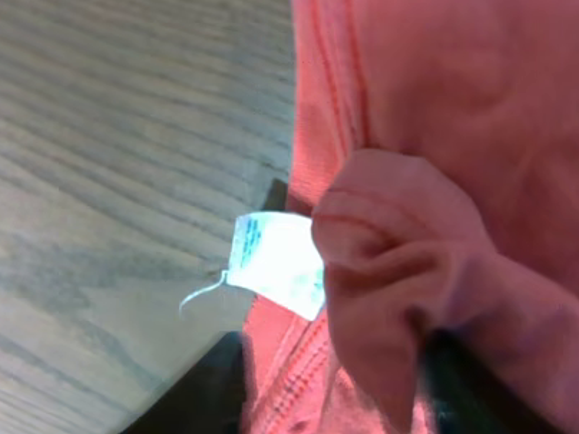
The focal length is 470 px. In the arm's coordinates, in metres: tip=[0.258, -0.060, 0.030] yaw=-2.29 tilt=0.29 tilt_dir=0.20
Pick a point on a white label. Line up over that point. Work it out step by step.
White label: at (274, 259)
Spot straight below the gripper: (333, 355)
Offset right in the picture ≈ -0.026 m
Offset up in the picture ≈ 0.004 m
Picture right, in the arm's axes = (cos(yaw), sin(yaw)) = (cos(-2.29), sin(-2.29)) = (-0.659, -0.752)
Picture up, in the arm's axes = (-sin(yaw), cos(yaw)) = (0.752, -0.659)
Move = offset right × picture right + offset up × picture up = -0.026 × (-0.659, -0.752) + 0.004 × (0.752, -0.659) = (0.020, 0.017) m
Target = tip + move = (0.258, -0.060) + (0.020, 0.017) = (0.278, -0.043) m
Length of the move = √(0.020² + 0.017²) = 0.026 m
Lined up before the move (within 0.02 m)? 0.026 ≥ 0.02, so no
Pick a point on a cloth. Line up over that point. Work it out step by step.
Cloth: at (565, 224)
Spot straight below the gripper: (333, 355)
Offset right in the picture ≈ 0.046 m
Offset up in the picture ≈ 0.025 m
Picture right, in the arm's axes = (cos(yaw), sin(yaw)) = (cos(-2.29), sin(-2.29)) = (-0.659, -0.752)
Picture up, in the arm's axes = (-sin(yaw), cos(yaw)) = (0.752, -0.659)
Move = offset right × picture right + offset up × picture up = 0.046 × (-0.659, -0.752) + 0.025 × (0.752, -0.659) = (-0.012, -0.051) m
Target = tip + move = (0.258, -0.060) + (-0.012, -0.051) = (0.246, -0.111) m
Length of the move = √((-0.012)² + (-0.051)²) = 0.052 m
Lined up before the move (within 0.02 m)? 0.052 ≥ 0.02, so no
